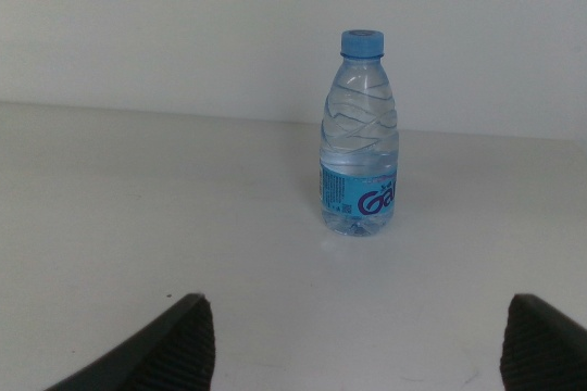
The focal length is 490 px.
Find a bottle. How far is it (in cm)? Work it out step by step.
Location: (359, 151)
Opposite edges: (359, 30), (359, 236)
Size in the image = 236 - 30 = 206 px
Physical size ≈ 16.7 cm
Distance from the camera = focal length * physical size / size in the image = 490 * 16.7 / 206 = 39.7 cm
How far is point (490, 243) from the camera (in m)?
0.422
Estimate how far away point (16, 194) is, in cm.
47.4
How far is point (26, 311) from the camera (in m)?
0.343
